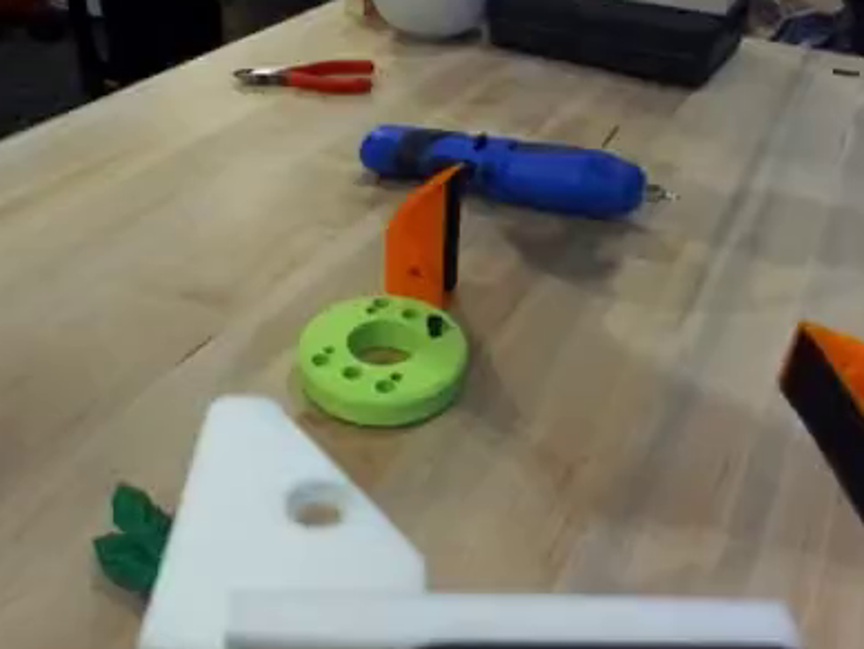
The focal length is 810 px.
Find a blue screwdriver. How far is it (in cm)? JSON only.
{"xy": [580, 181], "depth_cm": 54.7}
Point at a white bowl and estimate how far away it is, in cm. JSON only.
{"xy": [432, 10], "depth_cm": 83.1}
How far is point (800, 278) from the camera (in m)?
0.52
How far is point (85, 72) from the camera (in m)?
2.78
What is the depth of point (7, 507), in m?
0.36
